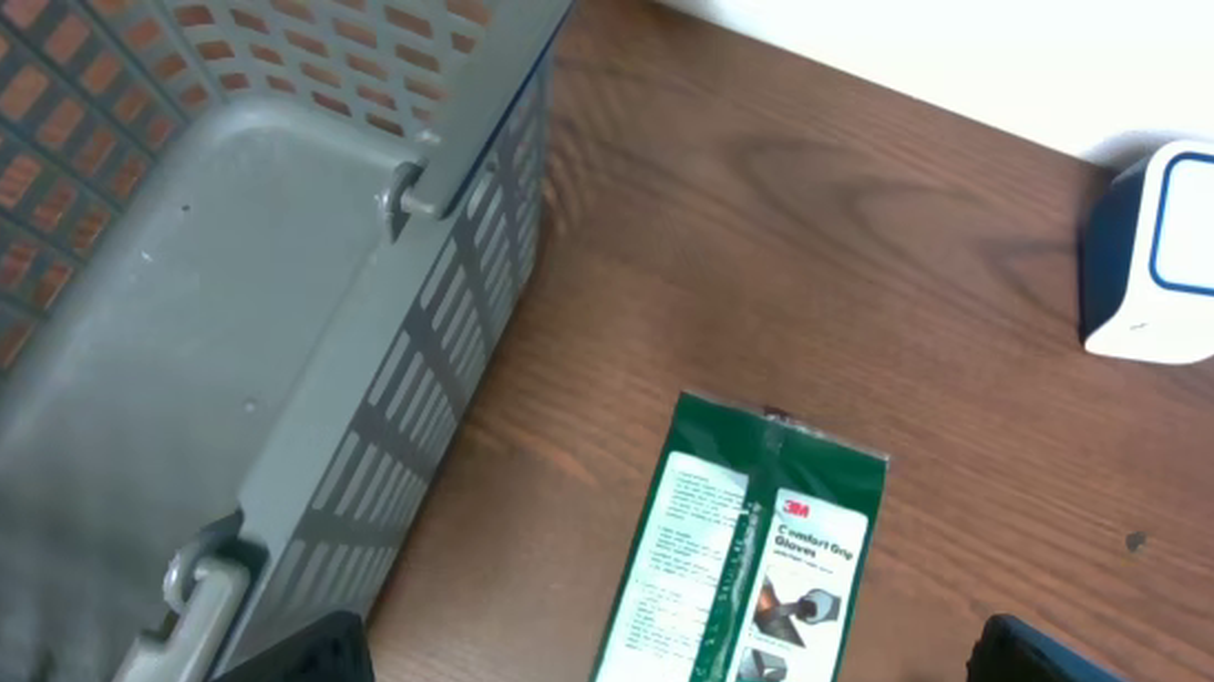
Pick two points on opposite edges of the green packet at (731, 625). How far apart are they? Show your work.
True span ≈ 13.5 cm
Opposite edges: (619, 592), (840, 657)
Span in pixels = √((840 − 619)² + (657 − 592)²) = 230 px
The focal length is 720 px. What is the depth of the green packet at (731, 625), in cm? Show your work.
Distance = focal length × true span ÷ span in pixels = 720 × 13.5 ÷ 230 = 42.3 cm
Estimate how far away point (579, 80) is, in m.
0.512
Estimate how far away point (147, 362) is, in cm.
41.3
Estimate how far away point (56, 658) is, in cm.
37.0
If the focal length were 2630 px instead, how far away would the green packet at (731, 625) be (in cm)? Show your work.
Distance = focal length × true span ÷ span in pixels = 2630 × 13.5 ÷ 230 = 154.4 cm
